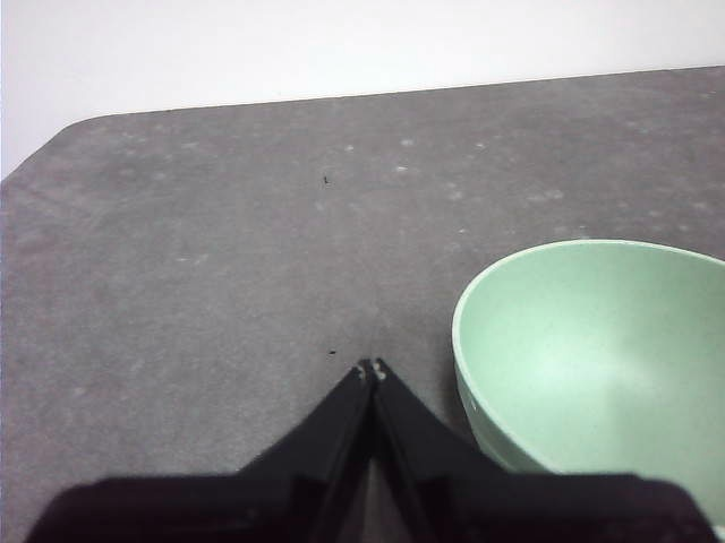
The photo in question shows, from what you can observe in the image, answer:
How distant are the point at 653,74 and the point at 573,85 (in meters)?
0.13

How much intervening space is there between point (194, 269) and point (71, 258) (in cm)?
10.7

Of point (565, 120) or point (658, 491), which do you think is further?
point (565, 120)

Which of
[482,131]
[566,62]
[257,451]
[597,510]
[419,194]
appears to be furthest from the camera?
[566,62]

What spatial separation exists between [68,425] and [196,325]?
0.298ft

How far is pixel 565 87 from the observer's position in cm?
72.9

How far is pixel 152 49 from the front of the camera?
69.6 cm

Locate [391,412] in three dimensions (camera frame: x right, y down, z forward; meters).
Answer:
(0.004, 0.027, 0.099)

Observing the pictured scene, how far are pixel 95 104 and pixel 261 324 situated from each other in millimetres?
572

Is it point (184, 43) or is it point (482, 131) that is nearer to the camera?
point (482, 131)

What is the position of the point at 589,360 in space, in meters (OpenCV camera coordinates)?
(0.113, 0.046, 0.268)

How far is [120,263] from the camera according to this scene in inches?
15.94

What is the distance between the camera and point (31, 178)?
55.8 centimetres

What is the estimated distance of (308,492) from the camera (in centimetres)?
6.3

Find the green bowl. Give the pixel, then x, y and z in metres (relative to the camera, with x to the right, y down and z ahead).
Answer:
(599, 362), at (0.118, 0.047, 0.267)

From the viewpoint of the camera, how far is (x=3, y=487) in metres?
0.24

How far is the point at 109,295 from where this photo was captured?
0.37 meters

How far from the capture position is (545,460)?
0.16 meters
